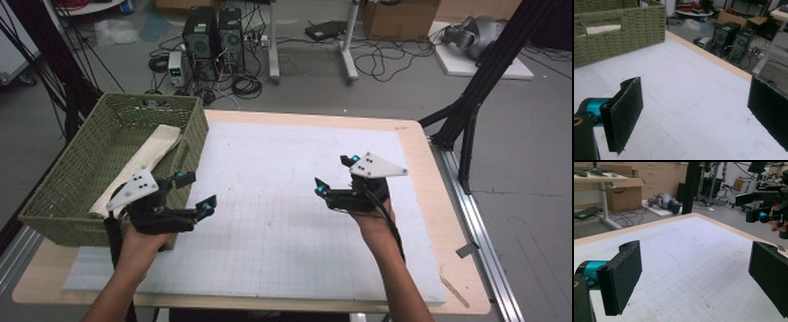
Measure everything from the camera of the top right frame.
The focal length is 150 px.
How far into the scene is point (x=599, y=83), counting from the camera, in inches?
Close to 12.6 in.
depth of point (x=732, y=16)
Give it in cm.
That's 241.2 cm.
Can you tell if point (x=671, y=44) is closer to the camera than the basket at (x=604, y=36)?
No
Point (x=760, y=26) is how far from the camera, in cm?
Around 249.2 cm.
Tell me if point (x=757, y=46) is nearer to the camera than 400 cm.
Yes
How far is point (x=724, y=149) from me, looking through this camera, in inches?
9.5 in or so.
